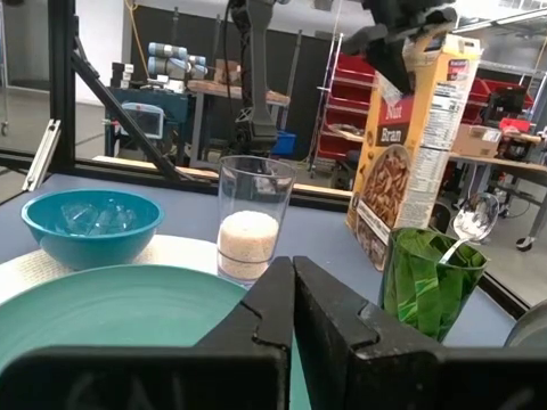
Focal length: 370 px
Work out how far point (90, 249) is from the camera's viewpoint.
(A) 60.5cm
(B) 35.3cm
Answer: (B) 35.3cm
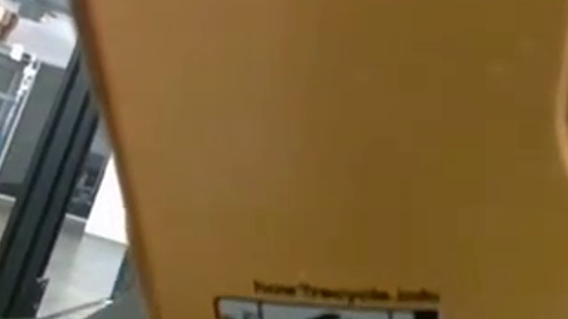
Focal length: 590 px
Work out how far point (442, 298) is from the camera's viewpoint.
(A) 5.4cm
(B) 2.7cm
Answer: (A) 5.4cm
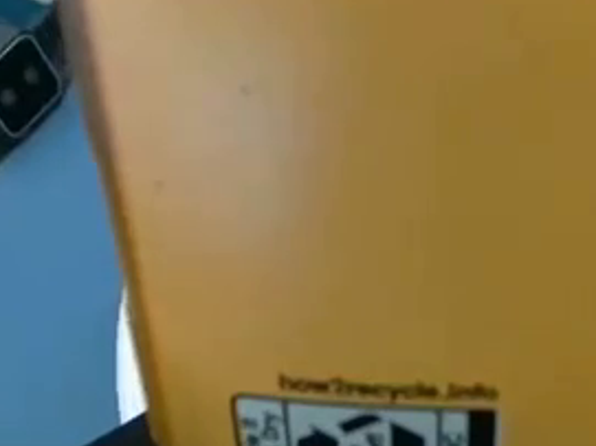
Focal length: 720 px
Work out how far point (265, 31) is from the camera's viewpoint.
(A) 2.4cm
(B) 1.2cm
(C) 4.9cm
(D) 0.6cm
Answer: (C) 4.9cm
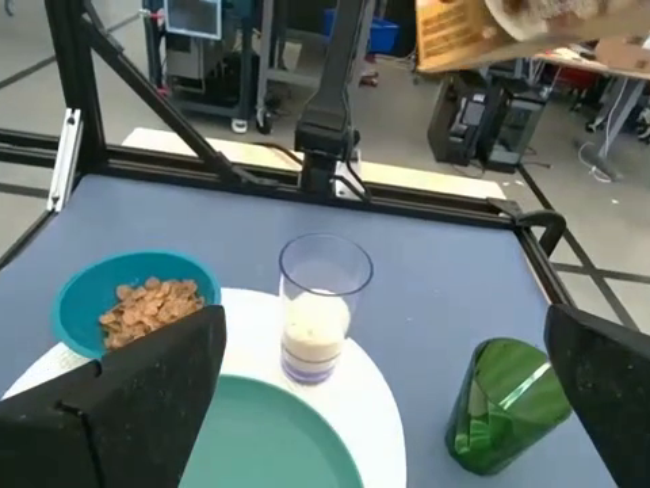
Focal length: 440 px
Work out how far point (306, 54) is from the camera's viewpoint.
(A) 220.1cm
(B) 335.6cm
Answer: (B) 335.6cm
